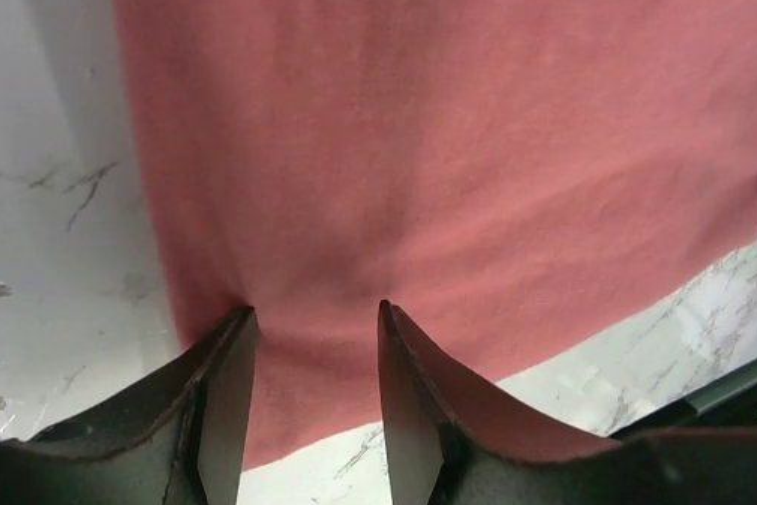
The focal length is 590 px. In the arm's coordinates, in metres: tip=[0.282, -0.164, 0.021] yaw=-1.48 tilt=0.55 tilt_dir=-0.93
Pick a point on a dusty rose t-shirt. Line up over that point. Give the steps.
Dusty rose t-shirt: pixel (490, 110)
Going straight down, the gripper lands at: (298, 306)
Error right in the picture ≈ 0.051 m
Error up in the picture ≈ 0.046 m
Picture right, in the arm's axes = (cos(yaw), sin(yaw)) = (cos(-1.48), sin(-1.48)) = (0.091, -0.996)
Picture up, in the arm's axes = (-sin(yaw), cos(yaw)) = (0.996, 0.091)
Move = error right × picture right + error up × picture up = 0.051 × (0.091, -0.996) + 0.046 × (0.996, 0.091) = (0.050, -0.047) m
Target = tip + move = (0.282, -0.164) + (0.050, -0.047) = (0.332, -0.211) m
Distance to move = √(0.050² + (-0.047)²) = 0.069 m
Lined up already (within 0.02 m)? 0.069 ≥ 0.02, so no
